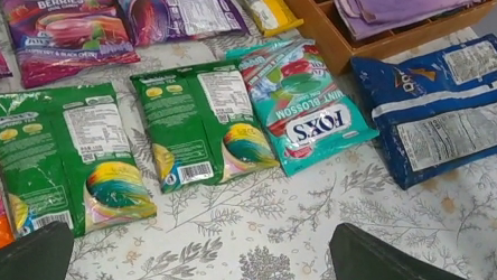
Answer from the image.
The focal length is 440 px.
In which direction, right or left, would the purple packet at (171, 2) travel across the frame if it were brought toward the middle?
right

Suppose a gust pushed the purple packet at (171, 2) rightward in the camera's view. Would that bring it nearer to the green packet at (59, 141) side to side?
no

